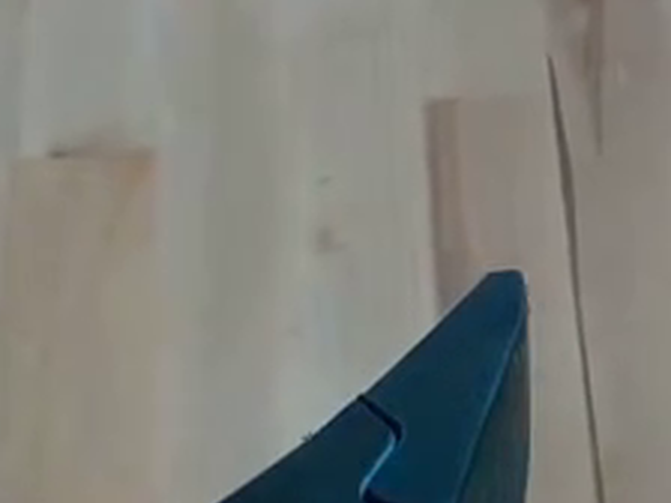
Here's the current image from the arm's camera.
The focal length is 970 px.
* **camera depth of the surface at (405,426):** 0.071 metres.
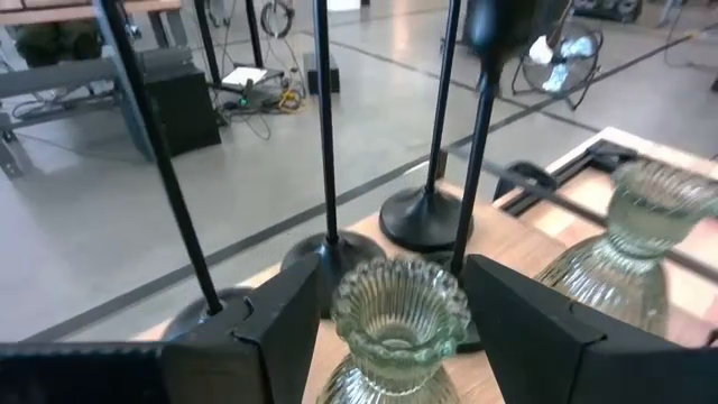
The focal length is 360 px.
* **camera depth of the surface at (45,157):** 2.263 metres.
